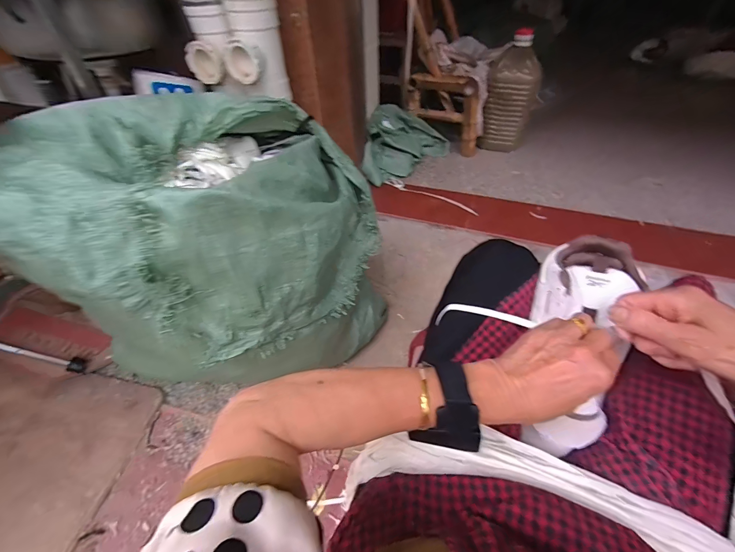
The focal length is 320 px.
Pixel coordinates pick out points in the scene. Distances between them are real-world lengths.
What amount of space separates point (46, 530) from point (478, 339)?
90.9 cm

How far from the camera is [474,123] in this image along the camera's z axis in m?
1.251

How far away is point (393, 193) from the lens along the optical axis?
118.9 cm

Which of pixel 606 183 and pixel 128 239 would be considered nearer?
pixel 128 239

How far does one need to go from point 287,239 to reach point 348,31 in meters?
0.784

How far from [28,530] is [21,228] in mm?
624

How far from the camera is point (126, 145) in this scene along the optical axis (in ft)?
1.741

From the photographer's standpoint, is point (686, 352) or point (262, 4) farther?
point (262, 4)

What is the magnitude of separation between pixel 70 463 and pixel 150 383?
0.206 m

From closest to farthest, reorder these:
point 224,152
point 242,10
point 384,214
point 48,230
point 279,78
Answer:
point 48,230, point 224,152, point 242,10, point 279,78, point 384,214

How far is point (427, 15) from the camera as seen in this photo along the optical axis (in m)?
1.236

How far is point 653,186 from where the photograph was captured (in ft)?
3.571

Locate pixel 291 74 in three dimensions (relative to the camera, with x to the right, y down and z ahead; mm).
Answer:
(-200, -535, 859)

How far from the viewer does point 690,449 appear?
30.9cm

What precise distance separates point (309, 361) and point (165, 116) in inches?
21.88

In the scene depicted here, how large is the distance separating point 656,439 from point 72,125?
0.961 metres

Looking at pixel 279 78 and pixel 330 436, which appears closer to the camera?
pixel 330 436

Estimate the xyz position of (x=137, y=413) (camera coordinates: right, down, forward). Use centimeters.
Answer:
(-55.5, 33.1, 78.1)

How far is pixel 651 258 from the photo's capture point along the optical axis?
39.95 inches

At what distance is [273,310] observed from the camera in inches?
22.03

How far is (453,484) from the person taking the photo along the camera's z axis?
301mm

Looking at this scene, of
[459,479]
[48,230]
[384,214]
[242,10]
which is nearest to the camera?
[459,479]

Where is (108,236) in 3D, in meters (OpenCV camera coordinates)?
(-0.363, -0.055, 0.454)
